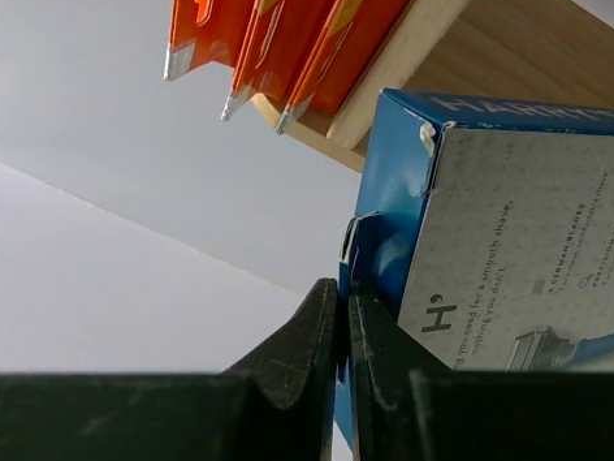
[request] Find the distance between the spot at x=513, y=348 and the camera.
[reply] 15.5 cm
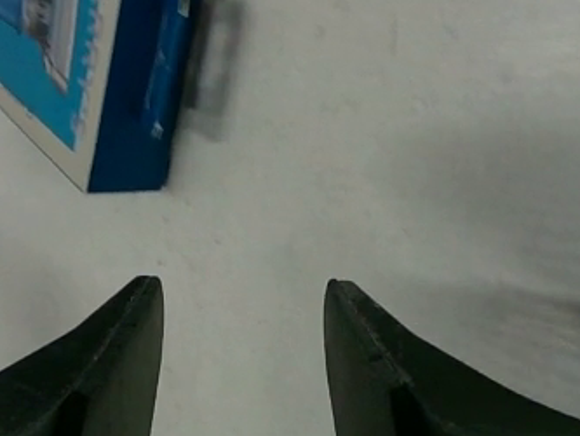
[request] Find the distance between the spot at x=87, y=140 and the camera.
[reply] 24.9 cm
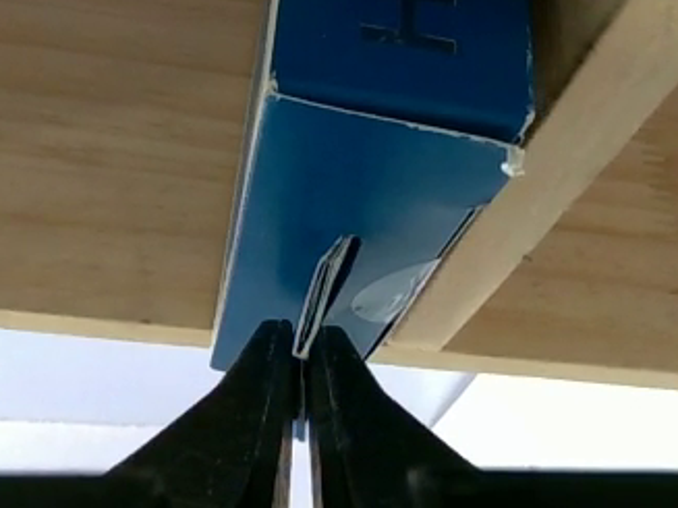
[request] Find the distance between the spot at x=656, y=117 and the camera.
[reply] 25.6 cm
